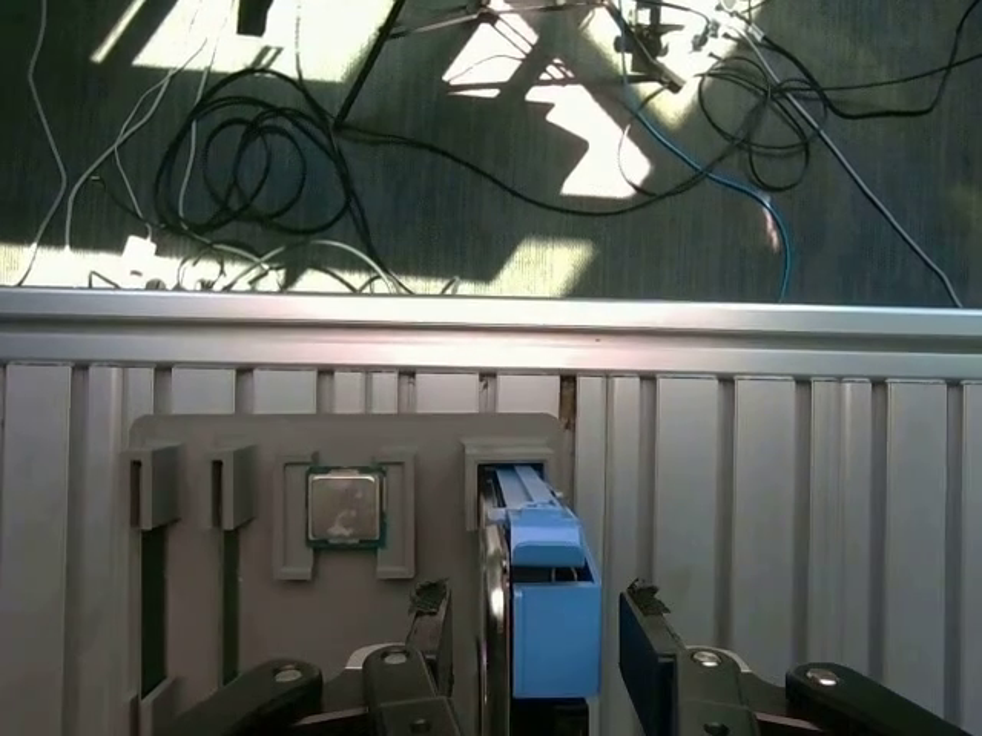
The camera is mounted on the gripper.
Give me the range from the camera to the grey holder block at pixel 396,558. A rough figure will do.

28 cm

Give me the range from the camera to the processor chip. A rough figure will do.

28 cm

Do you know how wide the processor chip is? A rough figure will do.

3 cm

